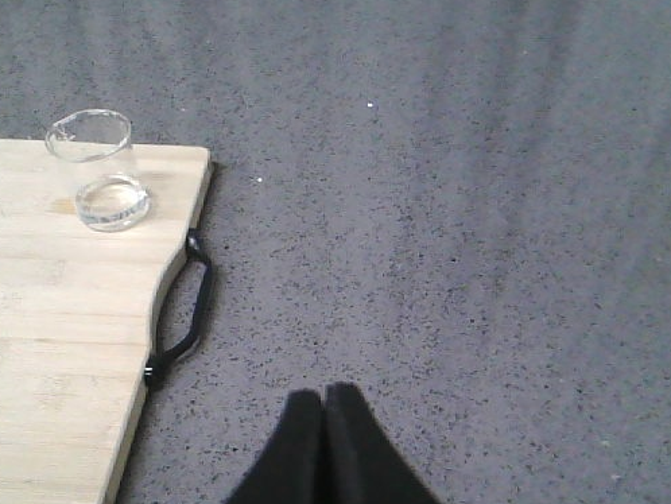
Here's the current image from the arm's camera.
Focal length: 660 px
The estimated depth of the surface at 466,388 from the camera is 35.5 cm.
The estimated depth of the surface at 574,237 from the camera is 43.5 cm.
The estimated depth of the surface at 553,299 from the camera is 39.8 cm.
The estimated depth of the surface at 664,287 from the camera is 40.3 cm.
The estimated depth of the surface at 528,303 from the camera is 39.6 cm.
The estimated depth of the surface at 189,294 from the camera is 40.2 cm.
